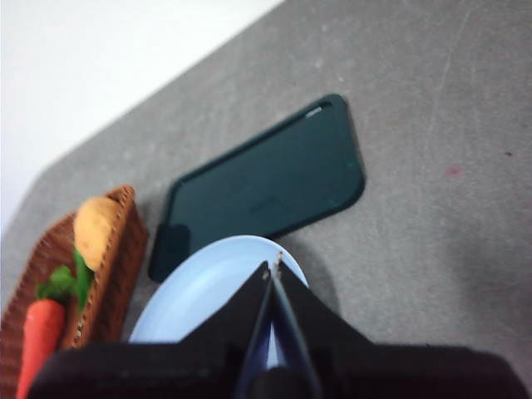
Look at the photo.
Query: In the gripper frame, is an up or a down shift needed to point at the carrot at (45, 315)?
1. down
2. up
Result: 1
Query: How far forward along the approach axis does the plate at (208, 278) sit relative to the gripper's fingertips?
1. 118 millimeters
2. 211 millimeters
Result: 2
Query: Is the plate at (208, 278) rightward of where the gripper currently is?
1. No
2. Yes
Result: 1
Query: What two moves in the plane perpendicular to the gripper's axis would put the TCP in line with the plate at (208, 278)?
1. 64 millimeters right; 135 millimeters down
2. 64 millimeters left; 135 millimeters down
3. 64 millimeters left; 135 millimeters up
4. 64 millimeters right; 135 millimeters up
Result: 2
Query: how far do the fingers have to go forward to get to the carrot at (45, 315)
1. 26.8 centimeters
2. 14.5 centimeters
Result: 1
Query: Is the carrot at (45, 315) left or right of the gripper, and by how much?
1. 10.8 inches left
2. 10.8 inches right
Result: 1
